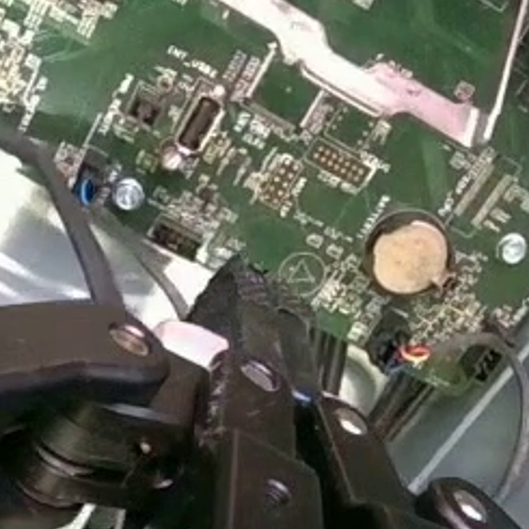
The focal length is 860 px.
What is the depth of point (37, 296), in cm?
24.7
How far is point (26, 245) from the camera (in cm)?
23.9
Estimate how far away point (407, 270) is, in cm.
22.1
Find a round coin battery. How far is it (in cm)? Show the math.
Location: (409, 251)
Opposite edges: (366, 269), (448, 236)
Size in the image = sqrt((448 - 366)^2 + (269 - 236)^2) = 88 px
Physical size: about 2.2 cm
Distance from the camera = focal length * physical size / size in the image = 860 * 2.2 / 88 = 21.5 cm
